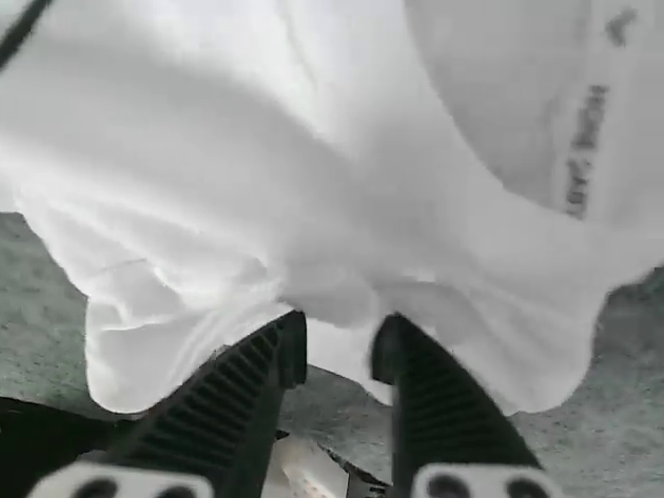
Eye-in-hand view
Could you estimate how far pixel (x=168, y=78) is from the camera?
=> Around 10.5 cm.
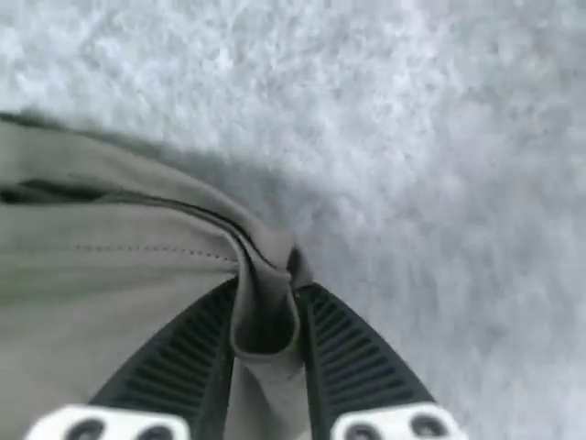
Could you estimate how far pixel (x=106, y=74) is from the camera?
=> Around 12.8 cm.
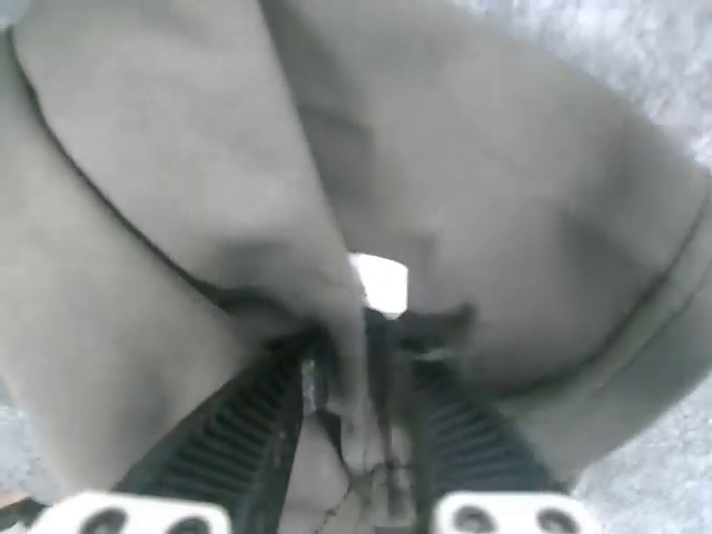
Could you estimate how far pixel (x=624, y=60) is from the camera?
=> Around 12.8 cm.
